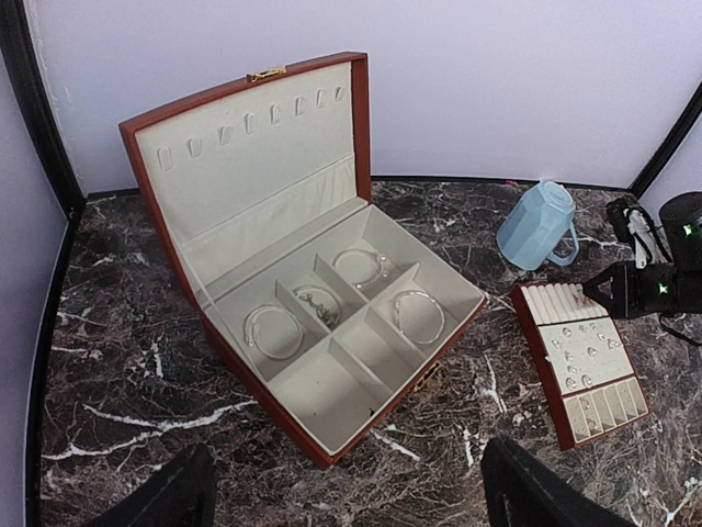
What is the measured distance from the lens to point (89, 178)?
0.458m

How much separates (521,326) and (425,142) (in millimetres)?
307

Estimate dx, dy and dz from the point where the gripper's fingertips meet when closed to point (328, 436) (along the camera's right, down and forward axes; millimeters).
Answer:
(-14, 101, 225)

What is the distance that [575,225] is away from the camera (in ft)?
1.900

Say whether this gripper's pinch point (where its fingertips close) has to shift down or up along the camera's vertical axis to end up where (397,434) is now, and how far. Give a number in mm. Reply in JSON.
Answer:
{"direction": "down", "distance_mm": 106}

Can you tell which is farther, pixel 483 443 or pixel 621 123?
pixel 621 123

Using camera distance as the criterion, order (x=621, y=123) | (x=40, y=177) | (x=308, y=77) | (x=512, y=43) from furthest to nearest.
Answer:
(x=621, y=123), (x=512, y=43), (x=40, y=177), (x=308, y=77)

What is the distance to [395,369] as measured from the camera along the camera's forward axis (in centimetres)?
36.8

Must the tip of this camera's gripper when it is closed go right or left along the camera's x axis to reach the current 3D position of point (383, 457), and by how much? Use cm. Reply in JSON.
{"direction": "right", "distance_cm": 3.6}

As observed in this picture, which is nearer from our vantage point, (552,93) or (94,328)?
(94,328)

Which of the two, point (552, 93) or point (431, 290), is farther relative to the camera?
point (552, 93)

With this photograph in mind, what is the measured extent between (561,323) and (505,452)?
0.407 m

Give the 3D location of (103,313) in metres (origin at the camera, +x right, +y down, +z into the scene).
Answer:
(-0.262, 0.053, 0.356)

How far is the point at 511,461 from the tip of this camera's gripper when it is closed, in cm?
4.2

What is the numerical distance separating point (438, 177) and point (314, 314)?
37.1cm

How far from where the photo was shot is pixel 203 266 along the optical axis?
31.6 centimetres

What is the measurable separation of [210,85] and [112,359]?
0.332 m

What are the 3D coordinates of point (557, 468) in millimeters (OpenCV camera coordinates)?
(234, 220, 321)

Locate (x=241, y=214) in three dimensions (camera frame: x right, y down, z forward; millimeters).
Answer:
(-88, -45, 324)

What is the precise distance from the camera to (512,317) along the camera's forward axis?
0.435 meters

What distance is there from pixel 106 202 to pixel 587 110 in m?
0.799

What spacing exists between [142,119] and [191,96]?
1.74 inches

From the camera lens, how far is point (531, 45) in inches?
17.00

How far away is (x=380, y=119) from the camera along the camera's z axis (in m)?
0.500

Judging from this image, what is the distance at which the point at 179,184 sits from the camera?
0.266 m

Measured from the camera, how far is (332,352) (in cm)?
36.0

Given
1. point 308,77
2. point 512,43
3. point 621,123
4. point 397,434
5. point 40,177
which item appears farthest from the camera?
point 621,123
